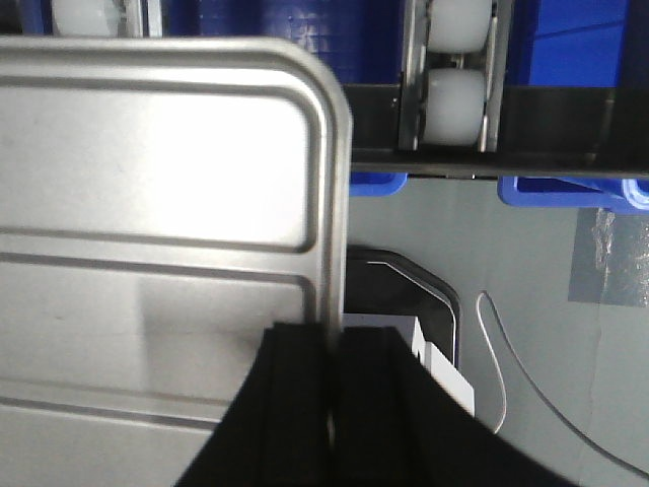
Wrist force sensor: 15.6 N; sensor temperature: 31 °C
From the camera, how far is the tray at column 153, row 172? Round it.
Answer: 14 centimeters
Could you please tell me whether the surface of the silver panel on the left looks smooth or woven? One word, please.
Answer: Smooth
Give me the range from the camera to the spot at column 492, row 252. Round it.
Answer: 97 centimeters
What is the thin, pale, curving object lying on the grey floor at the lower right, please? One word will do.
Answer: Cable
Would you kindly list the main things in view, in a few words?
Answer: Silver metal panel, white rollers, blue bins, cable, black gripper
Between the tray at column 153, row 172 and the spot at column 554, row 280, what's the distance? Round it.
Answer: 99 centimeters
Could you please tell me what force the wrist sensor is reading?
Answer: The wrist force sensor is reading 15.6 N.
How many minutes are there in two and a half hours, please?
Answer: There are 150 minutes in two and a half hours.
